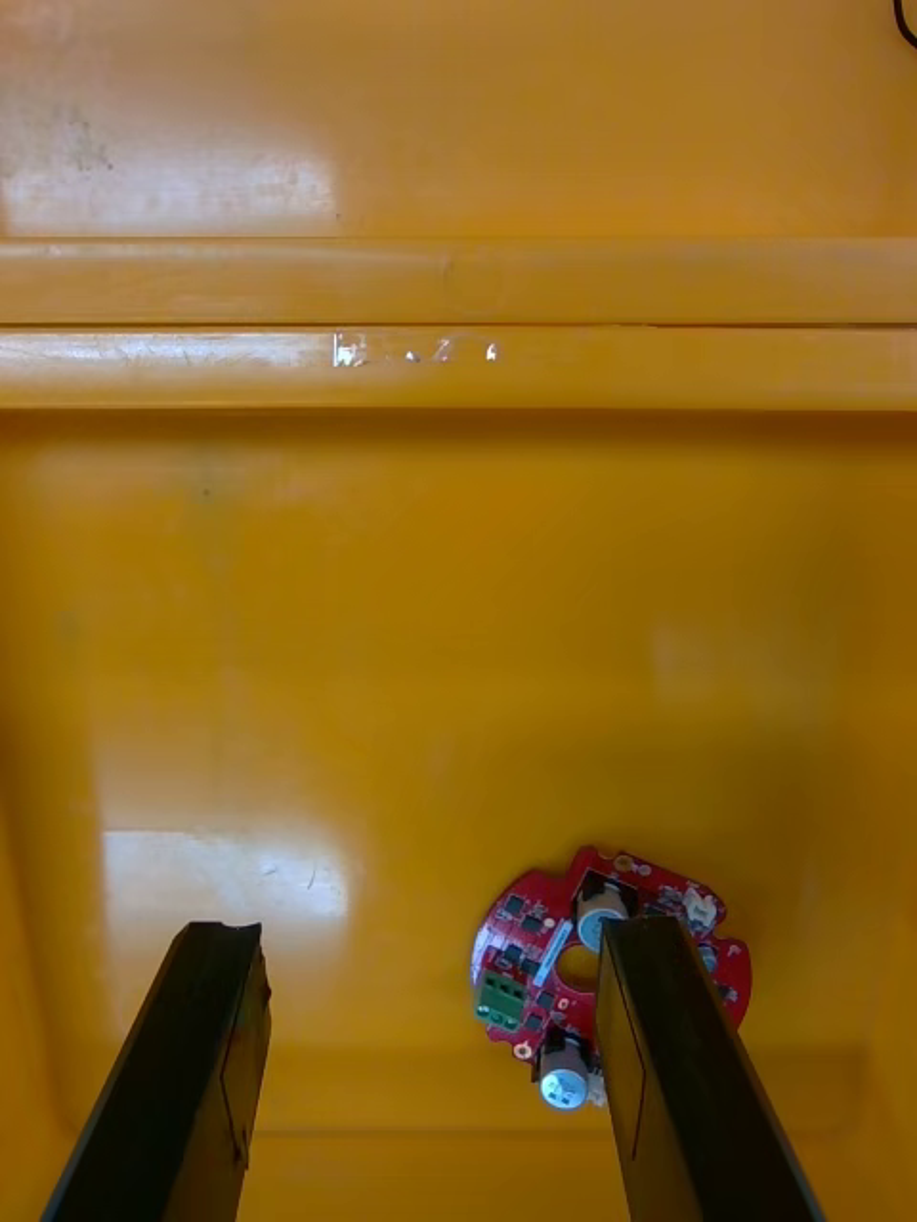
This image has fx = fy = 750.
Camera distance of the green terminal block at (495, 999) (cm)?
24.8 centimetres
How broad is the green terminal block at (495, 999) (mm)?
17 millimetres
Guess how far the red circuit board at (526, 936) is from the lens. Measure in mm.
250 millimetres
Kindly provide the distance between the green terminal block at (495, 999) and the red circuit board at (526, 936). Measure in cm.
2.3 centimetres
